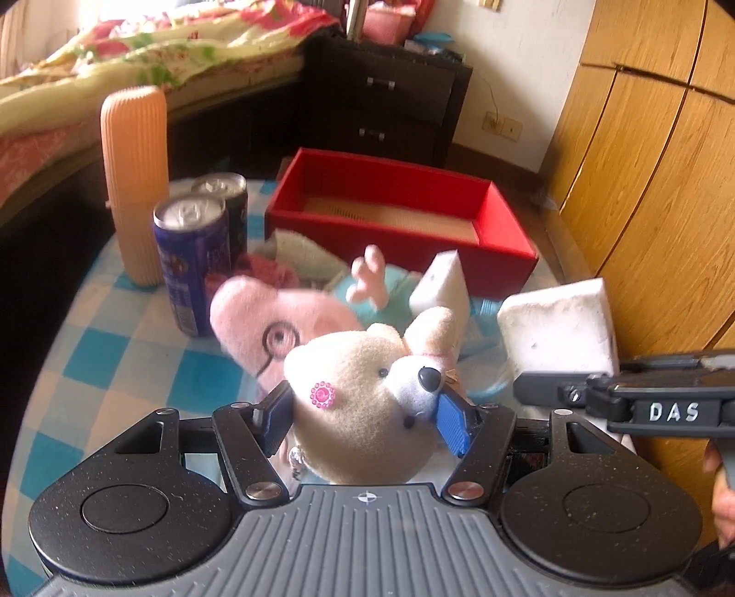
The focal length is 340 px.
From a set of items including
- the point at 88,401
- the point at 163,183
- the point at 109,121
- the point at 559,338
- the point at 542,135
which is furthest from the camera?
the point at 542,135

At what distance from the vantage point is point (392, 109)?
0.979 metres

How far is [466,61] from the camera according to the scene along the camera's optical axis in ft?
3.583

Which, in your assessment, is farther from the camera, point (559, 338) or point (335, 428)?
point (559, 338)

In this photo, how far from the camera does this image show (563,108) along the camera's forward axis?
1086 millimetres

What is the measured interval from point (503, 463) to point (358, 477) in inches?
2.79

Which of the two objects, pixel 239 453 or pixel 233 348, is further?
pixel 233 348

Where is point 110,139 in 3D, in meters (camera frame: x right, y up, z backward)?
(-0.191, 0.128, -0.178)

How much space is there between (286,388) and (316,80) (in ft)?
3.825

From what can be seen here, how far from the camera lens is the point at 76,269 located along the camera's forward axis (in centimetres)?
28.5

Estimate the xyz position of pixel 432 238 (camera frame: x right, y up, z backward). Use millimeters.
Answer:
(61, 68, -315)

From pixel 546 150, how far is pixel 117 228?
156.3cm

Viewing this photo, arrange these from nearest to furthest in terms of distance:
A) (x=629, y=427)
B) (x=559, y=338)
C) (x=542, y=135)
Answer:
(x=629, y=427)
(x=559, y=338)
(x=542, y=135)

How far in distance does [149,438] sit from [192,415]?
16.0 centimetres

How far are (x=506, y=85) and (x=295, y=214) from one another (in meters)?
1.346

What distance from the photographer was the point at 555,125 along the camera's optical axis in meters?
1.159

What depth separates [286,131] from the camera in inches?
43.55

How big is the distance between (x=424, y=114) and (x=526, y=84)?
585 mm

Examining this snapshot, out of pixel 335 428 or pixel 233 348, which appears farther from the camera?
pixel 233 348

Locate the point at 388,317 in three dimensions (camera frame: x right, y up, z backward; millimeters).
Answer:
(14, -4, -220)

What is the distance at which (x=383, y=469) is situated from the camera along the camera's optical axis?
0.125m

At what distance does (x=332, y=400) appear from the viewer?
0.124 metres

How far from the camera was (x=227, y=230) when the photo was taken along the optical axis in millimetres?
220
